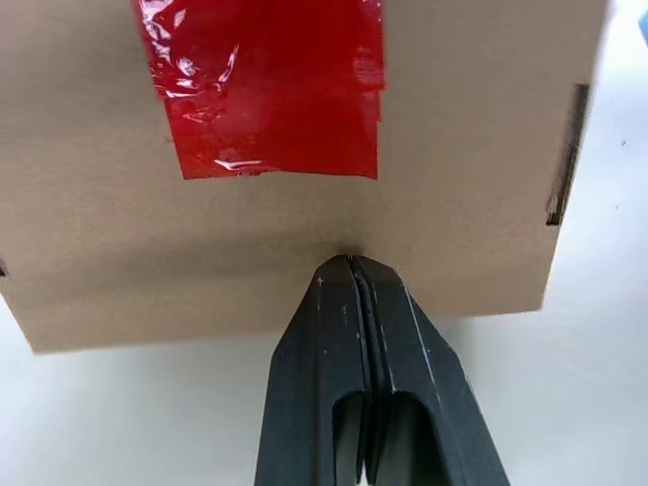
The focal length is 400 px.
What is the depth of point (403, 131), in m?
0.079
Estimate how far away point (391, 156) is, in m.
0.082
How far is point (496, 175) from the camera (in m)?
0.087
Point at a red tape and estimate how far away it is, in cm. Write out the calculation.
Position in the image: (264, 85)
Endpoints: (157, 89), (381, 89)
Size in the image = 381 − 157 = 224 px
Actual size ≈ 4.0 cm
Distance from the camera = focal length × actual size / size in the image = 400 × 4.0 / 224 = 7.1 cm
